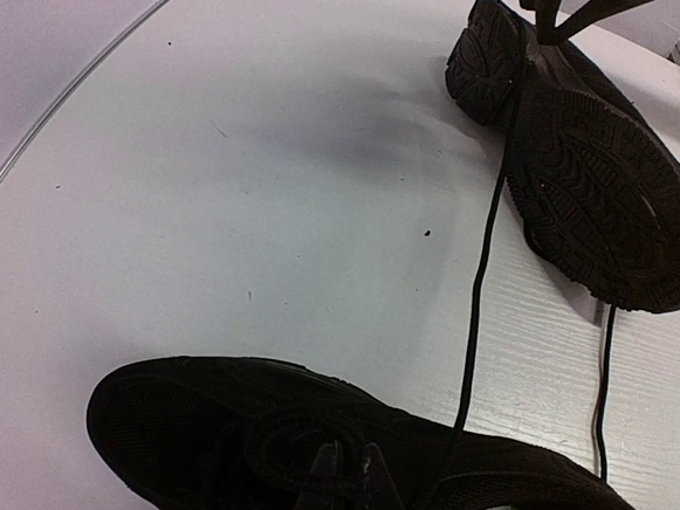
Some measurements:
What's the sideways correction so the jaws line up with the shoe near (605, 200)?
14.4 cm right.
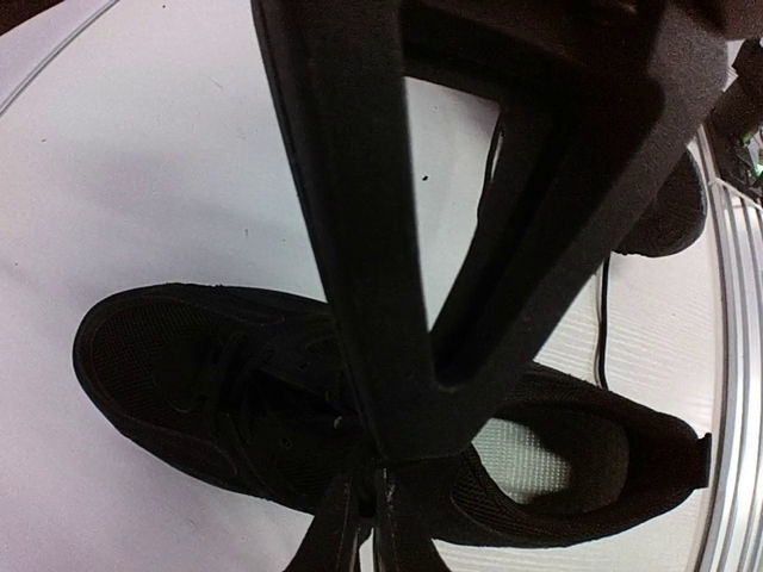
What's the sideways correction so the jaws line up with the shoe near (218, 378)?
5.5 cm left.
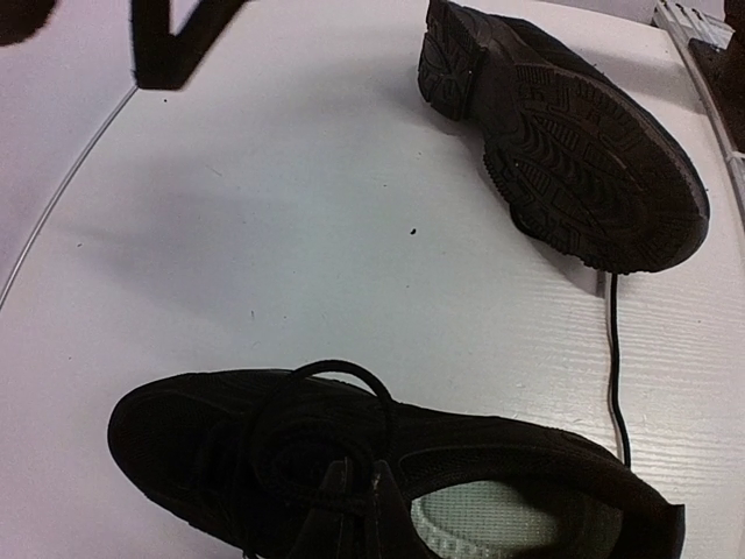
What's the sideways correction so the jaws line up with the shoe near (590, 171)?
12.2 cm right.
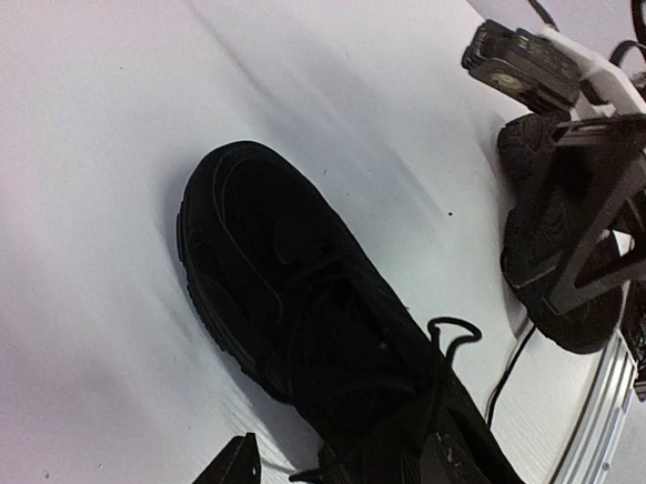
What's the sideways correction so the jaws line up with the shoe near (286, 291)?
2.7 cm left.
